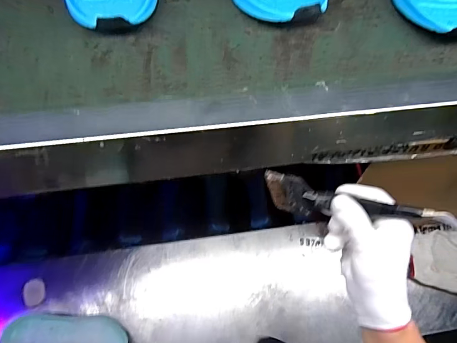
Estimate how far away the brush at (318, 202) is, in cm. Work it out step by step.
Opposite edges: (264, 175), (423, 217)
Real span across the view ≈ 15.8 cm
Apparent span = sqrt((423 - 264)^2 + (217 - 175)^2) = 164 px
Focal length ≈ 340 px
Depth = focal length * real span / apparent span = 340 * 15.8 / 164 = 32.8 cm
